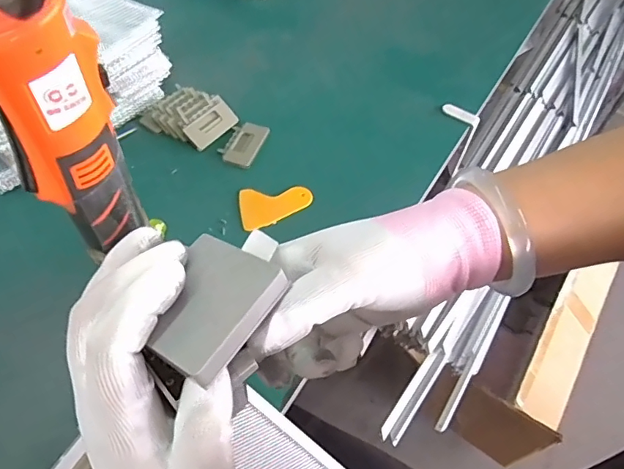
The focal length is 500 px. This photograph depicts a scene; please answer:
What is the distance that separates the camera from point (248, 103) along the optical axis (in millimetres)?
812

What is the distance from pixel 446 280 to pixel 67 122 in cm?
18.9

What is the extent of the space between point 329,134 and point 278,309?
57.3 cm

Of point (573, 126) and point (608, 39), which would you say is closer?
point (573, 126)

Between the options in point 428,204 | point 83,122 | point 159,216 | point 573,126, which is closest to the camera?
point 83,122

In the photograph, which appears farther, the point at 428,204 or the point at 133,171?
the point at 133,171

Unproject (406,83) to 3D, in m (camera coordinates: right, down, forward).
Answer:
(0.167, -0.267, 0.875)

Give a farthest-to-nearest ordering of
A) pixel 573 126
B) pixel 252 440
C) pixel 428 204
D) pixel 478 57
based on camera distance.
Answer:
pixel 573 126, pixel 478 57, pixel 252 440, pixel 428 204

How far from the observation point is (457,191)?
0.885 feet

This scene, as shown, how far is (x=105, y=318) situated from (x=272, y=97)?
67.3cm

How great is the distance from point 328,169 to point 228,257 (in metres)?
0.521

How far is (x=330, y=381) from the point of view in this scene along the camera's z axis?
4.103 feet

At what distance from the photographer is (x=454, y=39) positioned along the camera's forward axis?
955 millimetres

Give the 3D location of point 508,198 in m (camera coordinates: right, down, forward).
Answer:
(0.100, -0.019, 0.253)

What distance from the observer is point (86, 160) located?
0.220 m

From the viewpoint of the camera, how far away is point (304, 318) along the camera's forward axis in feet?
0.739

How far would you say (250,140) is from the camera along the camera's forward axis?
746 millimetres

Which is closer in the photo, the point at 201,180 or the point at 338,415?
the point at 201,180

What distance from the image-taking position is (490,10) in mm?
1014

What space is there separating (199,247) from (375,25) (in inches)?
35.59

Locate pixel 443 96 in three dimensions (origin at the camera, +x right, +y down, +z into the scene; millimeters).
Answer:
(226, -237, 850)

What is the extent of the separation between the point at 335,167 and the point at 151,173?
0.879 feet

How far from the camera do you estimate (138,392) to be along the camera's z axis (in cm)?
20.7
